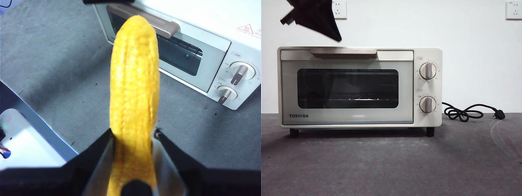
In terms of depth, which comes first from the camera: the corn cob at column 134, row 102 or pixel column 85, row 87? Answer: The corn cob at column 134, row 102
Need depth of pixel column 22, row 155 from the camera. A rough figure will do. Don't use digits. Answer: Four hundred twenty-five millimetres
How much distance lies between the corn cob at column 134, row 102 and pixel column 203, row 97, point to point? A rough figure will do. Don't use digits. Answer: Three hundred sixty-three millimetres
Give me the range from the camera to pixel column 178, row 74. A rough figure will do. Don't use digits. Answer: Four hundred ten millimetres
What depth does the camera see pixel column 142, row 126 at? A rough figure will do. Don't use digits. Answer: One hundred fourteen millimetres
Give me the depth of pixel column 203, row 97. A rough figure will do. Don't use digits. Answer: Four hundred thirty-six millimetres
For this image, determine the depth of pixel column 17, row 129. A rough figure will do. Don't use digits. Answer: Four hundred fifty-eight millimetres
